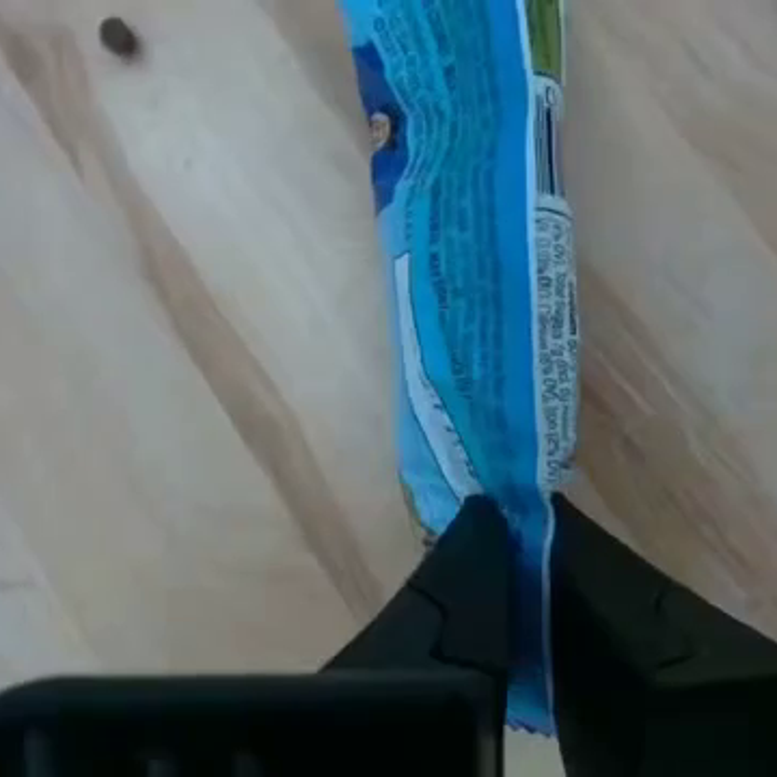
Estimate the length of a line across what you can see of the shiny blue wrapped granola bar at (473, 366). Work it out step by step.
Real span ≈ 2.6 cm
Opposite edges: (399, 370), (578, 361)
Apparent span = √((578 - 399)² + (370 - 361)²) = 179 px
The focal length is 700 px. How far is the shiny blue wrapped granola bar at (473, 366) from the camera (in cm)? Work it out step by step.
Depth = focal length · real span / apparent span = 700 · 2.6 / 179 = 10.2 cm
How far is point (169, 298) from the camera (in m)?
0.126
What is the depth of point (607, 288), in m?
0.117
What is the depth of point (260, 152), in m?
0.125
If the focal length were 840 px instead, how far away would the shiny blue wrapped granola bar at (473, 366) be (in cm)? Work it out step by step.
Depth = focal length · real span / apparent span = 840 · 2.6 / 179 = 12.2 cm
